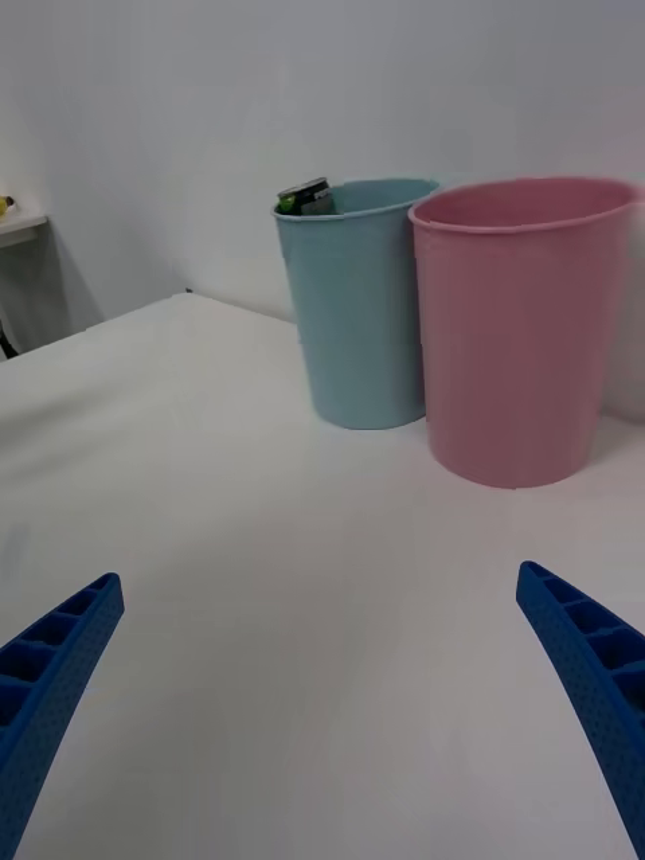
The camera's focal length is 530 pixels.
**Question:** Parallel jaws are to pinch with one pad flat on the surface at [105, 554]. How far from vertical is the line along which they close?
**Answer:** About 0 degrees.

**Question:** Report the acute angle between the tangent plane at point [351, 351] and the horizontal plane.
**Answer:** About 89 degrees.

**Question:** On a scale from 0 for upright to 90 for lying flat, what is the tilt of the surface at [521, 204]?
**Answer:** About 7 degrees.

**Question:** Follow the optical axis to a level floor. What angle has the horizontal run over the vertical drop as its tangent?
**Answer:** About 57 degrees.

